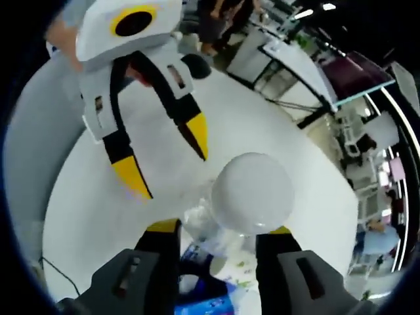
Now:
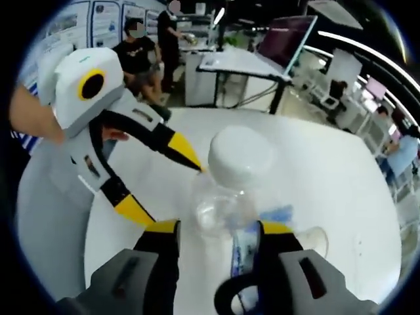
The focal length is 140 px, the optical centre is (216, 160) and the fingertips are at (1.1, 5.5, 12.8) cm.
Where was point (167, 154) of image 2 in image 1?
[181, 128]
